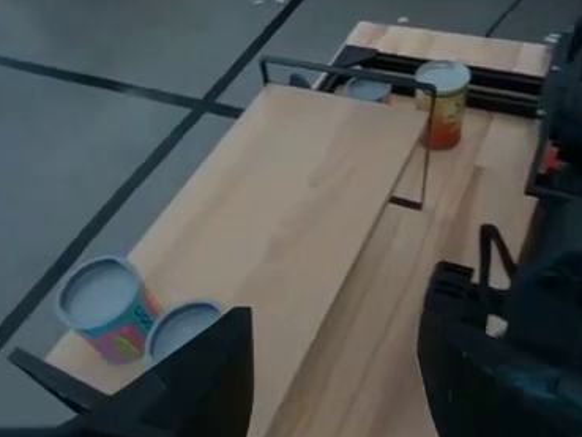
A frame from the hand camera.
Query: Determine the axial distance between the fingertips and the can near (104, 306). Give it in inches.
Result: 9.7
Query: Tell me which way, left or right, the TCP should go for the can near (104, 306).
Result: left
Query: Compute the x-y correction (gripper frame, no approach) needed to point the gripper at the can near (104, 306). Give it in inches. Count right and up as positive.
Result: [-6.2, -4.5]
